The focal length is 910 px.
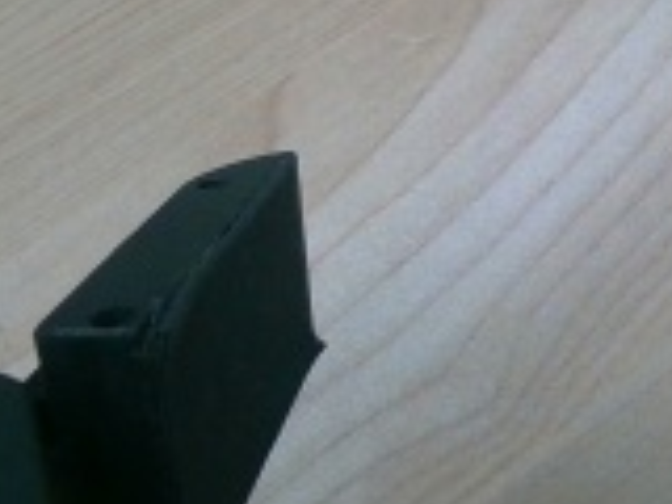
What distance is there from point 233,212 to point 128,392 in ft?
0.079

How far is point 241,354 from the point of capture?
0.092m

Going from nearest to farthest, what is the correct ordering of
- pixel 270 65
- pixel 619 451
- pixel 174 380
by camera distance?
pixel 174 380, pixel 619 451, pixel 270 65

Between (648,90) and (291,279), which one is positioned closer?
(291,279)

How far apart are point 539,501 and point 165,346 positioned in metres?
0.077

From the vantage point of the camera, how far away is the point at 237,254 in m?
0.091

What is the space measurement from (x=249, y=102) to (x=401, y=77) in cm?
2.9

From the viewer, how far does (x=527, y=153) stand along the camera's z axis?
15.9 cm

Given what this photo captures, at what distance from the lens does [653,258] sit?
5.67 inches

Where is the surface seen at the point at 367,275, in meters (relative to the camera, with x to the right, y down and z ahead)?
(0.006, 0.004, 0.156)

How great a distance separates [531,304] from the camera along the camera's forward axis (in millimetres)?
146

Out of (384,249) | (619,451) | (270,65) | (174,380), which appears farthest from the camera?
(270,65)

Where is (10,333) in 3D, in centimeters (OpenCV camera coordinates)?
(-5.2, 1.3, 16.8)

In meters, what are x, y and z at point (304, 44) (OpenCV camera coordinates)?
(-0.005, -0.041, 0.182)

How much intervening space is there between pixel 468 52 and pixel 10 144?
87 millimetres

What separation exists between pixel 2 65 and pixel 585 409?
0.440 feet

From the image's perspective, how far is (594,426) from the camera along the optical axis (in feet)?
0.443

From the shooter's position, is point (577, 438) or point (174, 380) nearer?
point (174, 380)

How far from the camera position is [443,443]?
0.140 m

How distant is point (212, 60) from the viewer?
0.185m

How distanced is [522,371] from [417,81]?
0.198 ft

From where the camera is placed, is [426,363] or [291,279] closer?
[291,279]

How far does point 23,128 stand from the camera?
0.618ft
